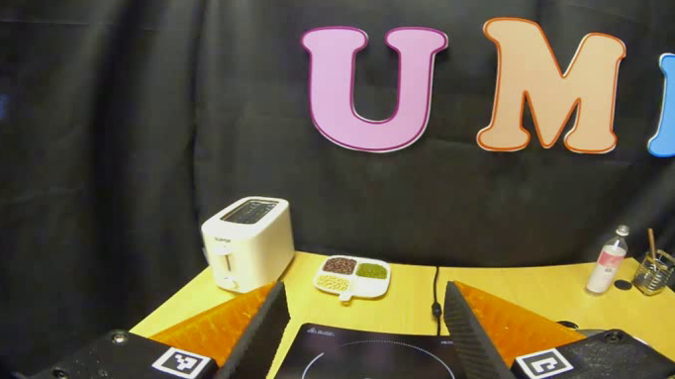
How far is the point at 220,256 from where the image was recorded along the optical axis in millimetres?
539

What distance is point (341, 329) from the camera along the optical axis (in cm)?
41.6

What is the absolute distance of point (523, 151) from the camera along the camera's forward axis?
55.6cm

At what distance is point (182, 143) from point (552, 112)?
2.718 feet

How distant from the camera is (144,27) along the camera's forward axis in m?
0.527

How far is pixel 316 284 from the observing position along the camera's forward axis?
1.969ft

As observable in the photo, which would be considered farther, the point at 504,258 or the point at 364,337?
the point at 504,258

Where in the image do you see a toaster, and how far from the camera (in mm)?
(246,242), 522 mm

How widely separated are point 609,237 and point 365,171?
2.129 feet

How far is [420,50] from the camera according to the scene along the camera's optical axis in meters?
0.540

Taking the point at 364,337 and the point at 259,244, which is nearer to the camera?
the point at 364,337

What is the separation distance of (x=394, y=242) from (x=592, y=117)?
538 mm

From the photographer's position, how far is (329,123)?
64.2 centimetres

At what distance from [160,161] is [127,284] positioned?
0.371 meters

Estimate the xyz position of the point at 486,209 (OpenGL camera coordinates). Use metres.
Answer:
(0.313, -0.055, -0.618)

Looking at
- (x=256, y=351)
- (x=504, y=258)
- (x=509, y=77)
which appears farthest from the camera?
(x=504, y=258)

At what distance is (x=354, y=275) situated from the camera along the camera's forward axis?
633 millimetres

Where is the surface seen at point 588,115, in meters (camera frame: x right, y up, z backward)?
(0.514, 0.156, -0.483)
